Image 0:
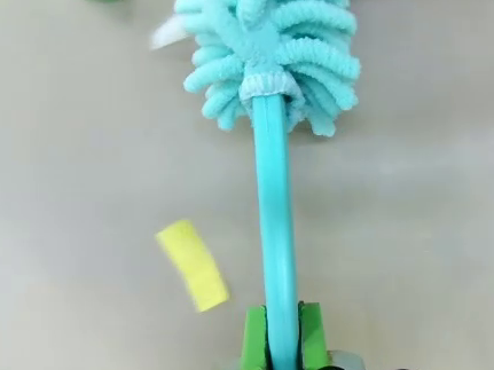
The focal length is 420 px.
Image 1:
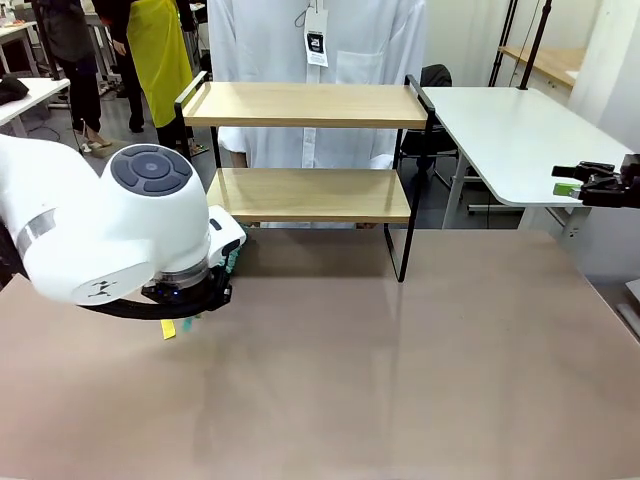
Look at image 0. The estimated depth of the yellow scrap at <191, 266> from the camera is 23 centimeters.
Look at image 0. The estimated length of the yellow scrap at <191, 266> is 5 centimeters.
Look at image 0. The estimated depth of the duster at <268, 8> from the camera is 12 centimeters.
